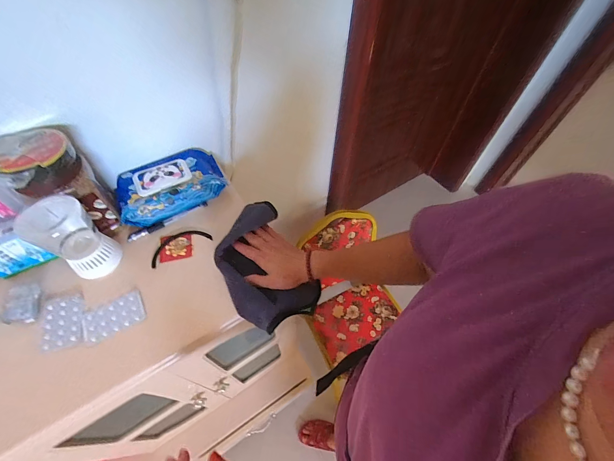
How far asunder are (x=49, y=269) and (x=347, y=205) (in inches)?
55.72

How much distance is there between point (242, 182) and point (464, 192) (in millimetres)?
1366

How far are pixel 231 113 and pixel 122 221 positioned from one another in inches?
11.56

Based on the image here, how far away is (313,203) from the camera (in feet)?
3.41

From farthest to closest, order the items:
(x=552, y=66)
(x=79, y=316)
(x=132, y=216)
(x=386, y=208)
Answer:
(x=386, y=208) → (x=552, y=66) → (x=132, y=216) → (x=79, y=316)

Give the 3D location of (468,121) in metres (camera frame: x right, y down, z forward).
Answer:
(0.737, -0.498, 1.320)

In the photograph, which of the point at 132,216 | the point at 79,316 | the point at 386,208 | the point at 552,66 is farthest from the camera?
the point at 386,208

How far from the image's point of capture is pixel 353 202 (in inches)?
67.27

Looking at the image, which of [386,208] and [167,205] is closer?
[167,205]

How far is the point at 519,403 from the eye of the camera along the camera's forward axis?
169 millimetres

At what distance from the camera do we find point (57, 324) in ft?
1.41

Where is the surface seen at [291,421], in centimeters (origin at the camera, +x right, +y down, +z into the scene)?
(-6.2, 73.7, 111.6)

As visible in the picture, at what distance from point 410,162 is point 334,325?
40.41 inches

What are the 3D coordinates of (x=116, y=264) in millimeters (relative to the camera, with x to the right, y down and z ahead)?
(-315, 57, 480)

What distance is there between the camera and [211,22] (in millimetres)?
438

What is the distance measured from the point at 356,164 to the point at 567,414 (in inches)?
52.06

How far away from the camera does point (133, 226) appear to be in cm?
51.8

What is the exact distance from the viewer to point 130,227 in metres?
0.52

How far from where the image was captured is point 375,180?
5.260 ft

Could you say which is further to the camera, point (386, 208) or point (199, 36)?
point (386, 208)

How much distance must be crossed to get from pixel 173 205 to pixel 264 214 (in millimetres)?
162

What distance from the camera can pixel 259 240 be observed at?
49.9 cm

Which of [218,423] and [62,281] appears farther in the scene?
[218,423]
